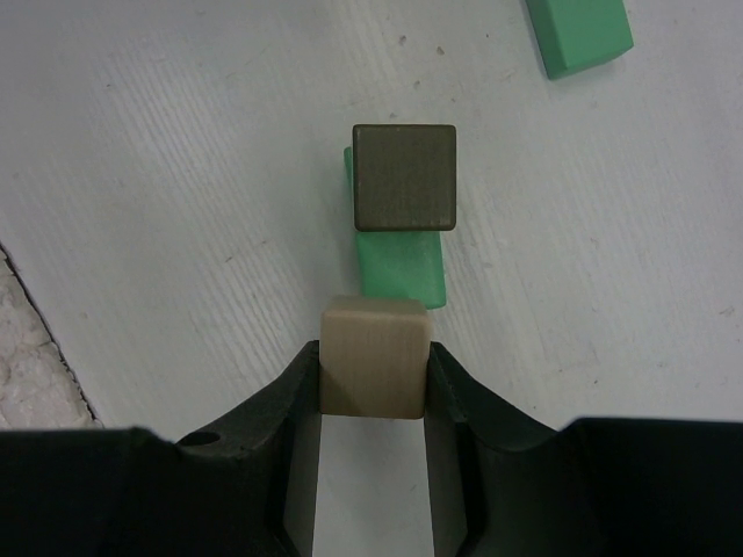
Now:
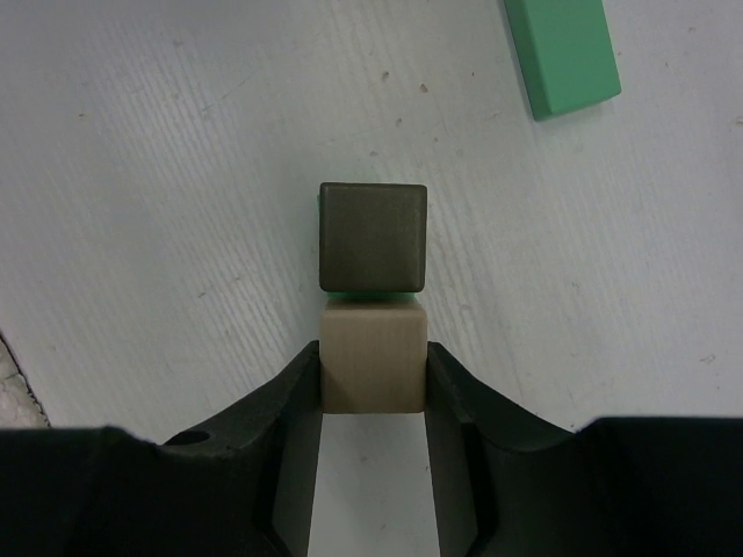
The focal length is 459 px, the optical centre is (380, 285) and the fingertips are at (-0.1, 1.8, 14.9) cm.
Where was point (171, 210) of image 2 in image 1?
[197, 176]
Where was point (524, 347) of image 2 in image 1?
[546, 304]
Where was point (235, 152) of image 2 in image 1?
[258, 117]
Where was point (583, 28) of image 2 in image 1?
out of view
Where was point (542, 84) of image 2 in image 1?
[557, 40]
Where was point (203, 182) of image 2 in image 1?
[228, 148]
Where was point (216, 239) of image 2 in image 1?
[242, 203]
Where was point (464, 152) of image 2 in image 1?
[482, 112]
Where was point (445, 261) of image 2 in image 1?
[465, 220]
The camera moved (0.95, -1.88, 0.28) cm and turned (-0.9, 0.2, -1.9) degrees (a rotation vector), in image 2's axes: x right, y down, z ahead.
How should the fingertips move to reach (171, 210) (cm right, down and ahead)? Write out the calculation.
Same point in image 1: (197, 176)
Lens distortion: small
With the camera's turn undone = (197, 176) rotated by (0.9, -0.2, 1.9) degrees = (198, 162)
Shift in y = 162 - 210 = -48 px
Pixels from centre = 162 - 285 = -123 px
Depth = (focal length * move down - pixels from centre * move ahead) / shift = (459 * (-1.88) - (-123) * 0.28) / (-48) = (-862.92 - (-34.44)) / (-48) = -828.48 / (-48) = 17.3 cm
Right of the camera = (x - centre x) * depth / focal length = (171 - 380) * 17.3 / 459 = -7.9 cm
Down from the camera = (y - centre y) * depth / focal length = (210 - 285) * 17.3 / 459 = -2.8 cm
From the fingertips = (right, down, depth) - fingertips = (-7.9, -2.8, 17.3) - (-0.1, 1.8, 14.9) = (-7.8, -4.6, 2.4) cm
Between the fingers? no
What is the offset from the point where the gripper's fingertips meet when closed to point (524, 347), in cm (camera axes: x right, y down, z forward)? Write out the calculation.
Same point in image 1: (546, 304)
Lens distortion: small
With the camera's turn undone = (546, 304) rotated by (0.9, -0.2, 1.9) degrees = (543, 302)
Shift in y = 302 - 347 = -45 px
Pixels from centre = 302 - 285 = 17 px
Depth = (focal length * move down - pixels from centre * move ahead) / shift = (459 * (-1.88) - 17 * 0.28) / (-45) = (-862.92 - 4.76) / (-45) = -867.68 / (-45) = 19.3 cm
Right of the camera = (x - centre x) * depth / focal length = (524 - 380) * 19.3 / 459 = 6.1 cm
Down from the camera = (y - centre y) * depth / focal length = (347 - 285) * 19.3 / 459 = 2.6 cm
From the fingertips = (right, down, depth) - fingertips = (6.1, 2.6, 19.3) - (-0.1, 1.8, 14.9) = (6.2, 0.8, 4.4) cm
Between the fingers? no
